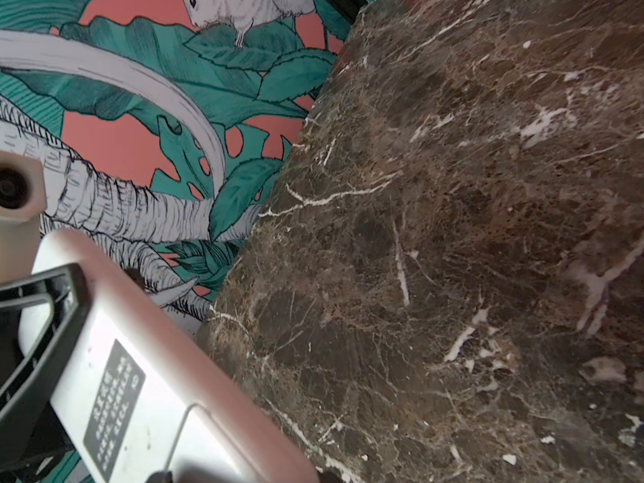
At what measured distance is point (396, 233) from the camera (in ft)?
1.187

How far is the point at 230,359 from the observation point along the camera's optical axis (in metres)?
0.481

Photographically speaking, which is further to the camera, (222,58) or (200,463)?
(222,58)

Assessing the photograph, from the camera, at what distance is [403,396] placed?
0.279 meters

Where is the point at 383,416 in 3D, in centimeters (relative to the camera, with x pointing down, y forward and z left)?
(11.6, 28.2, -4.0)

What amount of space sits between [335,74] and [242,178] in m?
0.211

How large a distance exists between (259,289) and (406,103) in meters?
0.264

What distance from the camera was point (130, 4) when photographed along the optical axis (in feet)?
1.805

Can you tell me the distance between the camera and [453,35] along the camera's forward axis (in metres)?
0.436

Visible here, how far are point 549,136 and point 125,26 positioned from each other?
558mm

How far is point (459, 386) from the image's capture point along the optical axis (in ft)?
0.837

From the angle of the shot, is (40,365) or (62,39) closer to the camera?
(40,365)

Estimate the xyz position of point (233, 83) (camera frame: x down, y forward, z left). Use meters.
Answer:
(-0.243, 0.644, 0.150)

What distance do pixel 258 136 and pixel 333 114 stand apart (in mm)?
161

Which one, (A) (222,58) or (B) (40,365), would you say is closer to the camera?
(B) (40,365)

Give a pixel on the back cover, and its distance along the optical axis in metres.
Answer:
[230,472], 0.078 metres

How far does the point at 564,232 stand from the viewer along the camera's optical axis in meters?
0.257

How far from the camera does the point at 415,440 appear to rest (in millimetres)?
256
